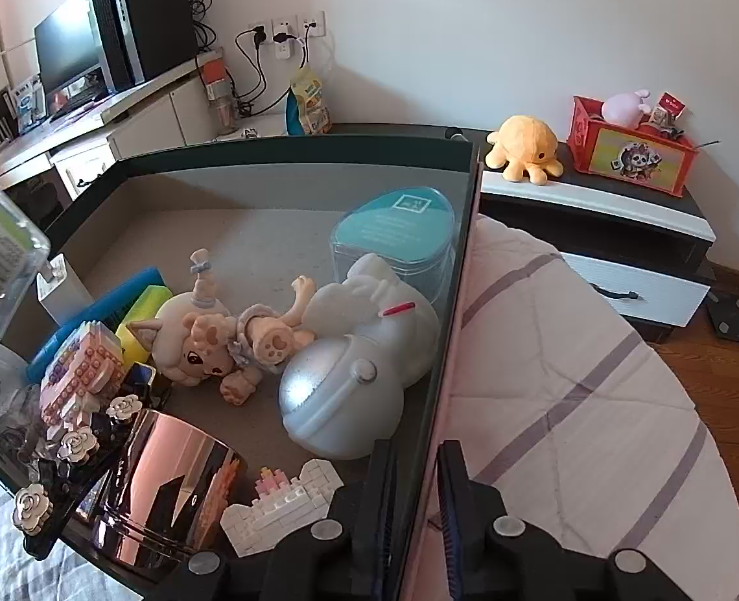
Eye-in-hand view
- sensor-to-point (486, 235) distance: 230mm
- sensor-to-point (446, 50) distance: 955mm
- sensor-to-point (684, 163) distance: 758mm
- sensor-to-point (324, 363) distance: 123mm
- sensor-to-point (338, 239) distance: 177mm
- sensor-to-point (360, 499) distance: 81mm
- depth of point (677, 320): 904mm
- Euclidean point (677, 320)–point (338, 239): 1153mm
